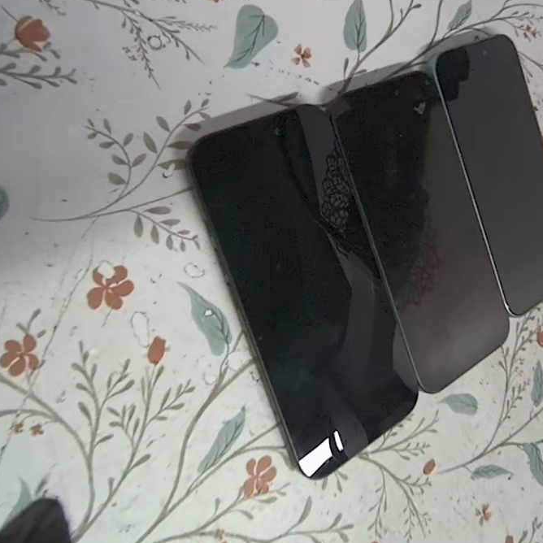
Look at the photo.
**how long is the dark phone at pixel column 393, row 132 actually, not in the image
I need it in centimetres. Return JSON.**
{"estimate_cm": 14.6}

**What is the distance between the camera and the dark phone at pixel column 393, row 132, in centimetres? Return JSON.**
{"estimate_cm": 27.7}

